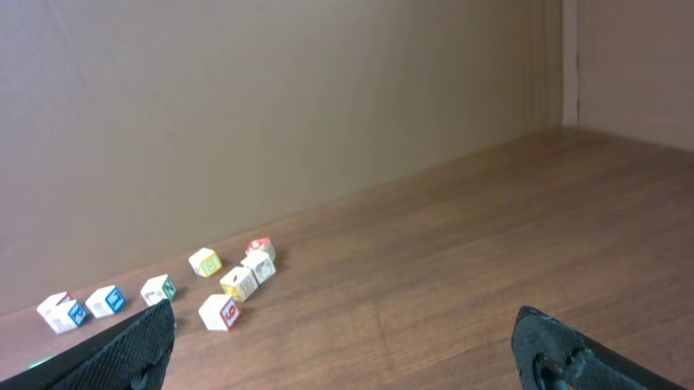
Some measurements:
Prompt: from the fingertips, is the cream cube near (220, 312) under 50 centimeters away
Response: yes

